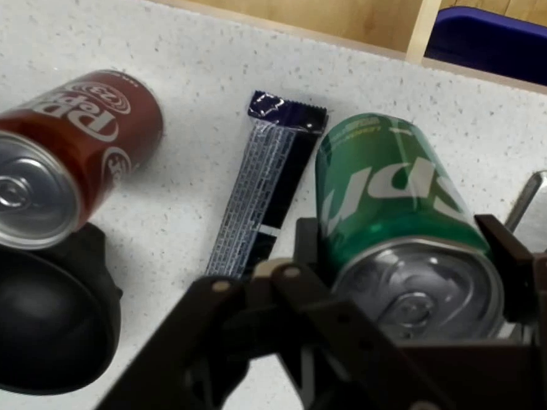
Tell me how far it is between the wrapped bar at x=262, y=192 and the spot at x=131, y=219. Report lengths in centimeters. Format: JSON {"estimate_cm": 10}
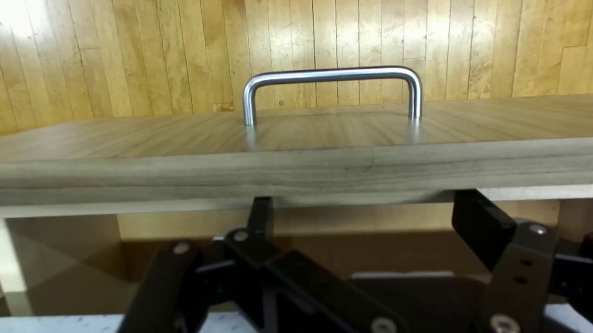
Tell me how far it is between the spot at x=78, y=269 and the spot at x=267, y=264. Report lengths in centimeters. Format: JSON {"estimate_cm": 19}
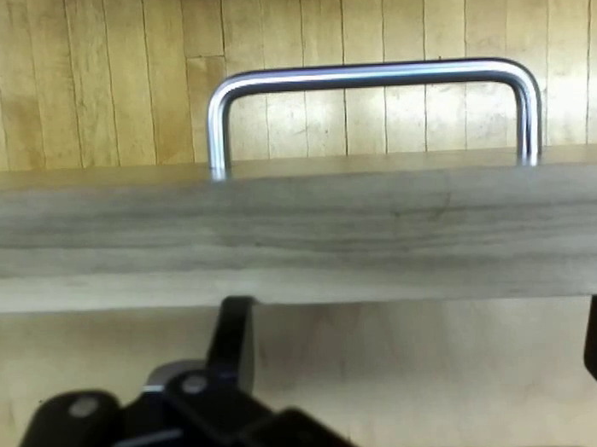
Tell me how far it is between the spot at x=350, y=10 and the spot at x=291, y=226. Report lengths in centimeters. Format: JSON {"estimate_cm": 82}
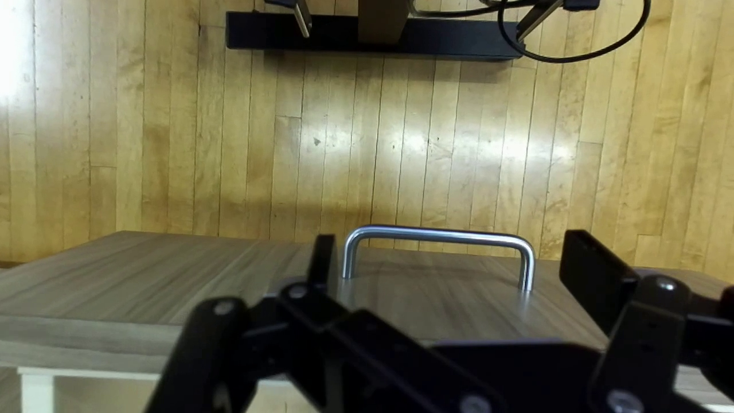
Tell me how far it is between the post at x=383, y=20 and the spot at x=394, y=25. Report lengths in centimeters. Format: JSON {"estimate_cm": 3}
